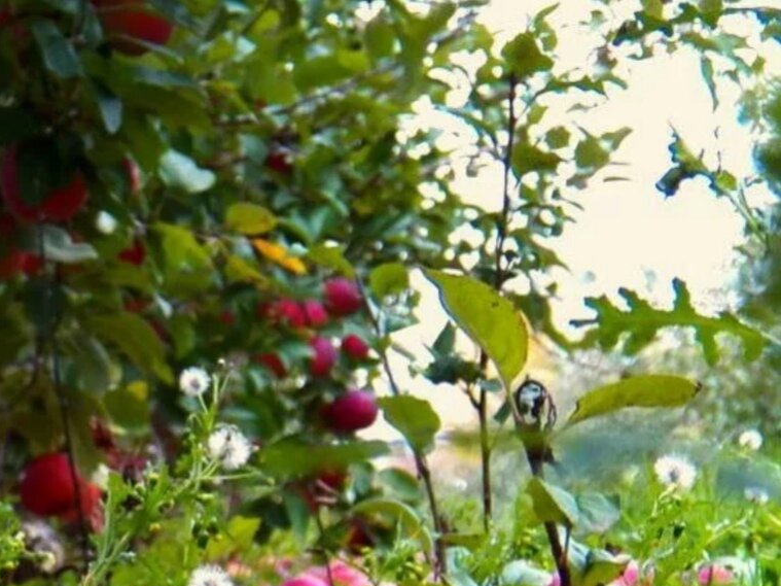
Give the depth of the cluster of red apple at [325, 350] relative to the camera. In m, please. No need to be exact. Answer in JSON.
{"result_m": 3.0}
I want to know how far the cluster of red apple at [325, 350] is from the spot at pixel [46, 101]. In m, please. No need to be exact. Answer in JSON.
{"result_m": 0.9}
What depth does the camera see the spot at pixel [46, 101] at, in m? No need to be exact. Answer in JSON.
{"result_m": 2.2}
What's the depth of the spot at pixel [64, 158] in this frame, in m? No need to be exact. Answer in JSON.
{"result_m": 2.2}
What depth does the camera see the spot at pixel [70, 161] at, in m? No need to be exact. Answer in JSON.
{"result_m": 2.2}
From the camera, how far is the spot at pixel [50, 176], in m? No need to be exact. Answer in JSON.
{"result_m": 2.2}
